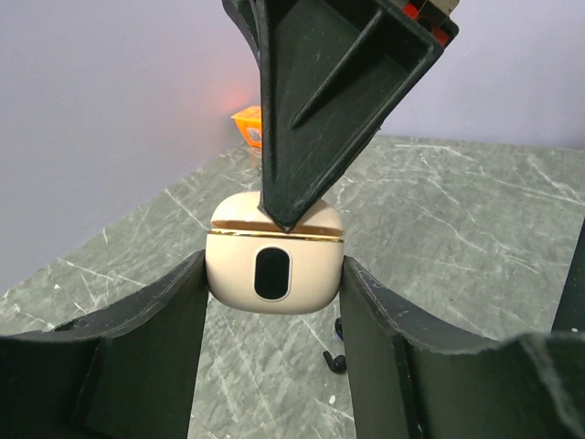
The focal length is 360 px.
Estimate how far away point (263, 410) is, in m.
0.32
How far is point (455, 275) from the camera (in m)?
0.39
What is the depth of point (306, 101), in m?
0.13
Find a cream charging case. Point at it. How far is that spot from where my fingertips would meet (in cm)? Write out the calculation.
Where the fingertips would meet: pixel (277, 264), depth: about 14.9 cm
Cream charging case: pixel (267, 270), depth: about 12.9 cm
Forward = object depth - fingertip depth = 12.9 - 14.9 = -2.0 cm
Right of the fingertips: about -0.3 cm
Down from the fingertips: about 0.0 cm
Distance = sqrt(forward^2 + right^2 + down^2) = sqrt((-2.0)^2 + (-0.3)^2 + 0.0^2) = 2.0 cm
